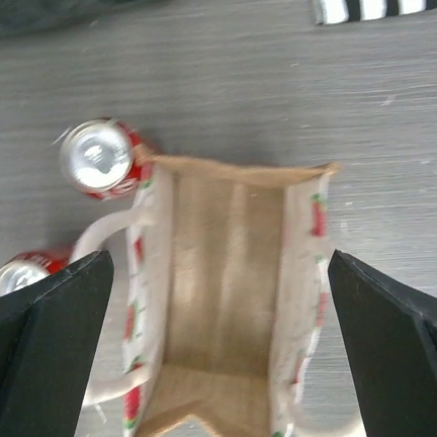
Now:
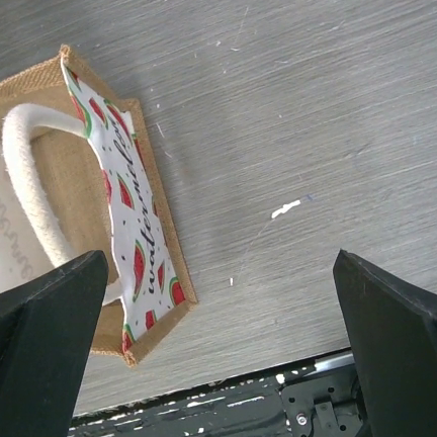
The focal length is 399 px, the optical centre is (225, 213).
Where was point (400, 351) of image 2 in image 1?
on the gripper
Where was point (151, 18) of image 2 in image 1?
[365, 117]
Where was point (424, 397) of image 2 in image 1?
on the gripper
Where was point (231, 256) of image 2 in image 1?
hidden
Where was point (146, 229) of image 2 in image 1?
hidden
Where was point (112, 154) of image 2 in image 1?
hidden
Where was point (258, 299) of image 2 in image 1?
hidden
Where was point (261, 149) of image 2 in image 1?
out of view
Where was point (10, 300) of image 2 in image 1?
on the gripper
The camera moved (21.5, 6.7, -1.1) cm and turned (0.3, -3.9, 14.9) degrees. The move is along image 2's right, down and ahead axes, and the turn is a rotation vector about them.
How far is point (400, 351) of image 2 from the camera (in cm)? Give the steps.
In image 1: it moves with the camera, so can't triangulate
Depth by eye ≈ 9.5 cm
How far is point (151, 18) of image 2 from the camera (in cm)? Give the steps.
In image 1: (365, 117)
Lens distortion: small
Corrected for the turn = (365, 117) rotated by (-0.3, 3.9, -14.9) degrees = (366, 80)
Shift in x = 366 - 151 = 215 px
Pixels from centre = 366 - 225 = 141 px
Depth = (focal length · move right - pixels from centre · move ahead) / shift = (399 · 21.5 - 141 · (-1.1)) / 215 = (8578.5 - (-155.1)) / 215 = 8733.6 / 215 = 40.6 cm
